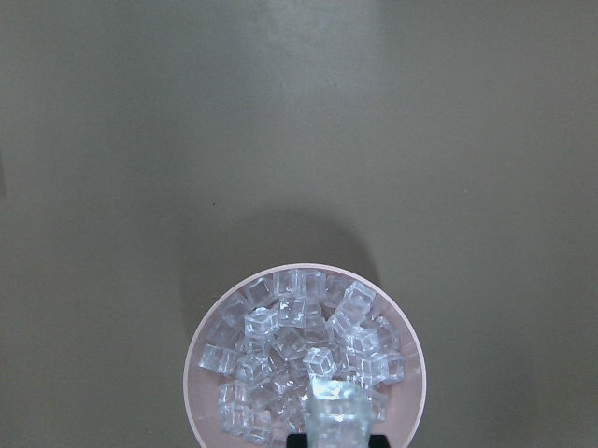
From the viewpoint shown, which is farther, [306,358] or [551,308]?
[551,308]

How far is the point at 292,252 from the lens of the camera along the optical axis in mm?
441

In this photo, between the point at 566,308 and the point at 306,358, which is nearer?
the point at 306,358

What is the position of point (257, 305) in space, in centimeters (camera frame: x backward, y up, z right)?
(-36.7, -7.1, -3.6)

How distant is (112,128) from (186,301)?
0.189 metres

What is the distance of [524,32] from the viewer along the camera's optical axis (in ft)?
1.428

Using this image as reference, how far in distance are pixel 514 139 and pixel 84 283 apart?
461 mm

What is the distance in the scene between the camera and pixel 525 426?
0.452 metres

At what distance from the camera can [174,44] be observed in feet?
1.409

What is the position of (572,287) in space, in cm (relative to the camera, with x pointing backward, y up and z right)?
(-44.7, -6.7, 28.2)

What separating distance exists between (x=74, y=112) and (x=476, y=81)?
404 mm

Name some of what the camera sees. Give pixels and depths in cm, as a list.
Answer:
- ice cube (320, 361): 38.8 cm

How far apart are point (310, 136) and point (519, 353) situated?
0.312 meters

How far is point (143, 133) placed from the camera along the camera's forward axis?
1.420 feet

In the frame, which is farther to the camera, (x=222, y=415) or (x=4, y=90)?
(x=4, y=90)

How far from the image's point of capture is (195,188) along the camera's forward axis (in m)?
0.436

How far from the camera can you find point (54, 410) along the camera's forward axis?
443 millimetres

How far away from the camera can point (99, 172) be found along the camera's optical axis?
17.07 inches
